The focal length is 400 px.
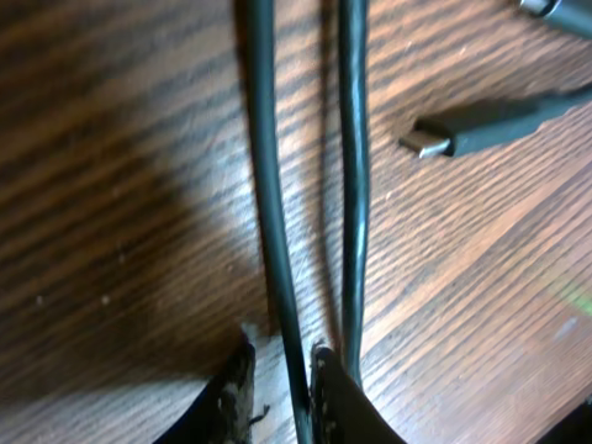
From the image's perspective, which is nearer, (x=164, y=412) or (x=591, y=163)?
(x=164, y=412)

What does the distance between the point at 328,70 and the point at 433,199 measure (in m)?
0.045

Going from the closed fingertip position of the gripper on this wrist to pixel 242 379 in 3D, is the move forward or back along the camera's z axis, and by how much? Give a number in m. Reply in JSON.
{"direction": "back", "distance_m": 0.019}

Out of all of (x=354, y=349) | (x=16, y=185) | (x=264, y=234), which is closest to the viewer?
(x=16, y=185)

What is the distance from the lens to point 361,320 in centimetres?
10.5

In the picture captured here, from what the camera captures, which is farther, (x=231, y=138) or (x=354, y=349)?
(x=354, y=349)

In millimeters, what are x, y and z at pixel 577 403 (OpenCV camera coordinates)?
(174, 112, 248)

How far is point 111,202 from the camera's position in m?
0.064

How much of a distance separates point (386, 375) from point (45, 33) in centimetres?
12.4

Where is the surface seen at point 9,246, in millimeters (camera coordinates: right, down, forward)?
(-44, 4, 60)

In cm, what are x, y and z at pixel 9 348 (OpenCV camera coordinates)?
(-5.0, 2.2, 6.8)

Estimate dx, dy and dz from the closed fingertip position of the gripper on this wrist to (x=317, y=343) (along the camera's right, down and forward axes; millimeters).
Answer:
(9, -2, 10)

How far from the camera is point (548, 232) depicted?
0.134 metres

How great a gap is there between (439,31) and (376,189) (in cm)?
3.4

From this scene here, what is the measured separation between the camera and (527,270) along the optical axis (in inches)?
5.48

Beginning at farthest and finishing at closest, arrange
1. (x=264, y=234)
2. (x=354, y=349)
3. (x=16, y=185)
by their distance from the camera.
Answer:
1. (x=354, y=349)
2. (x=264, y=234)
3. (x=16, y=185)

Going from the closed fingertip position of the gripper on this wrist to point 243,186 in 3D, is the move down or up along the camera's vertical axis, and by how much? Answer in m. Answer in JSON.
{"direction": "up", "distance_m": 0.040}

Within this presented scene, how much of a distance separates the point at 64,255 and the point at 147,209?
1.5 centimetres

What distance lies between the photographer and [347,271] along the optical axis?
95 millimetres

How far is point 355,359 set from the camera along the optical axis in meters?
0.110

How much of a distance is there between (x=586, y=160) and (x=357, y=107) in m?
0.093

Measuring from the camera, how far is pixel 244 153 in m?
0.071

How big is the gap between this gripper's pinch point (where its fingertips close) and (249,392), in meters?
0.011

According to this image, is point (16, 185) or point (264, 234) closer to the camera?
point (16, 185)

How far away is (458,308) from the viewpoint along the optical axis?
0.130 m

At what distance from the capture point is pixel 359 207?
8.6 cm

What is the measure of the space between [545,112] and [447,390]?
11.0 cm
